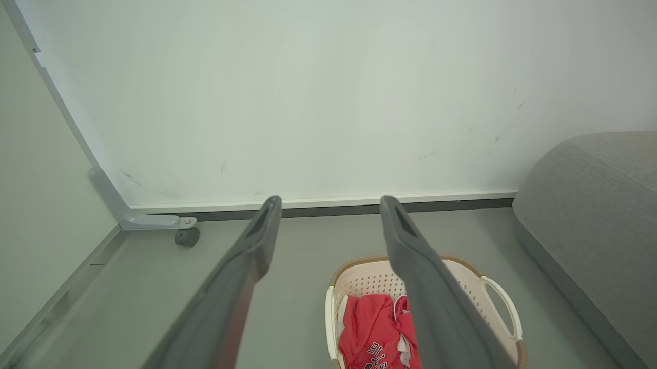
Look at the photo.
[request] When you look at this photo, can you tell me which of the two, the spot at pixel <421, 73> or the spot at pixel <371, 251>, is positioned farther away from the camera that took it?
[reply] The spot at pixel <371, 251>.
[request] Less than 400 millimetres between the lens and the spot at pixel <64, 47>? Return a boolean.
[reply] False
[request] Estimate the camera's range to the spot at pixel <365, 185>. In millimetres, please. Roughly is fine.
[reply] 747 millimetres.
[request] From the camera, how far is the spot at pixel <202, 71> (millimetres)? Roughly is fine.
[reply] 541 millimetres.
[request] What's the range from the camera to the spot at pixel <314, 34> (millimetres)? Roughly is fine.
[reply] 515 millimetres.
